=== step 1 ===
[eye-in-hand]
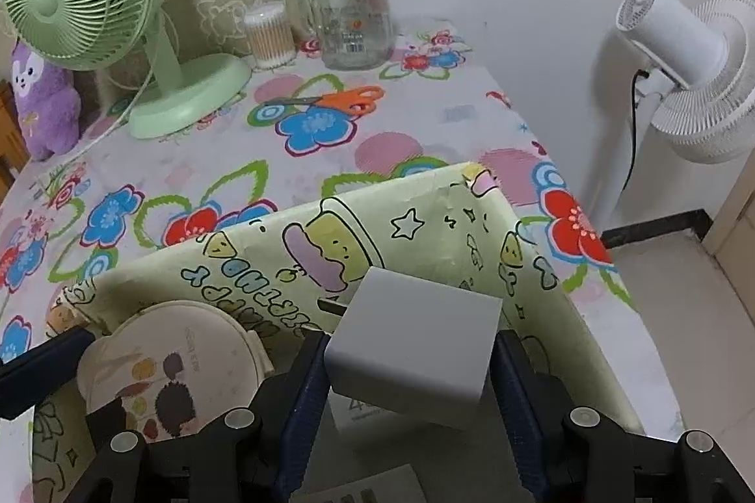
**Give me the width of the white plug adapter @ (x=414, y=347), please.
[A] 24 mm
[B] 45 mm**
B

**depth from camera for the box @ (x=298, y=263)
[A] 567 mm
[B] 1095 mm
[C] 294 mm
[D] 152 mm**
D

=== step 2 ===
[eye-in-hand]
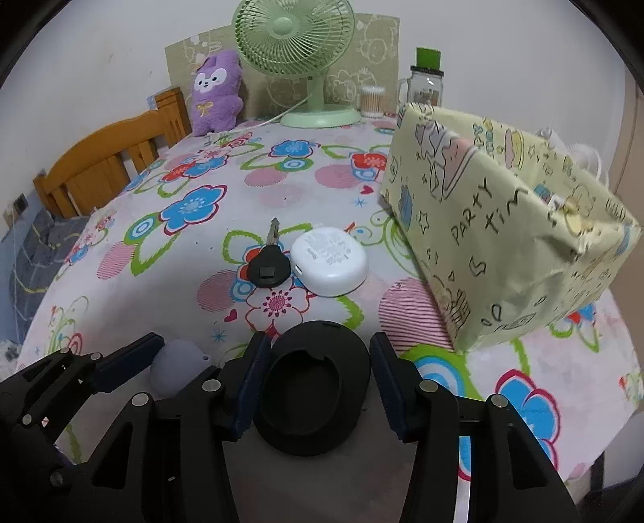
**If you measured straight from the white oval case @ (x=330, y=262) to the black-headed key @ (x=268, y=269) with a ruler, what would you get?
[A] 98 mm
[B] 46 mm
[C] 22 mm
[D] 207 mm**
B

